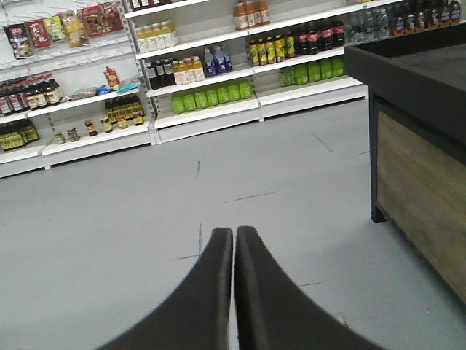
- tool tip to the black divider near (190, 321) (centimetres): 5.5
